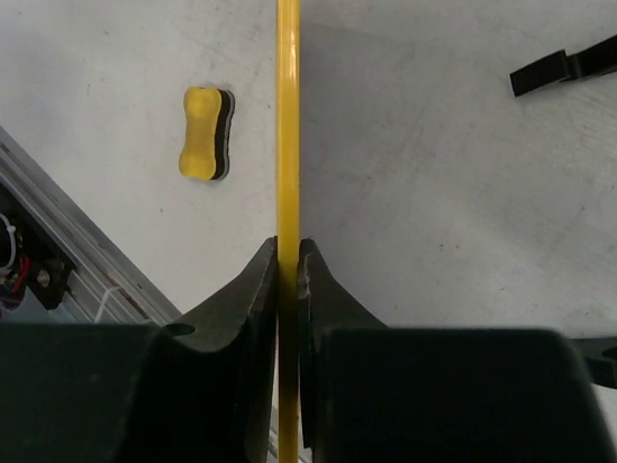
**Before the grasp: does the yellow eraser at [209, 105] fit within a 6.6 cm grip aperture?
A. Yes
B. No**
A.

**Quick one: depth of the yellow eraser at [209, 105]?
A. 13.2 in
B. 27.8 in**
A.

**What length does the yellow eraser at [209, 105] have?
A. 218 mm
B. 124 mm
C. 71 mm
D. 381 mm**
C.

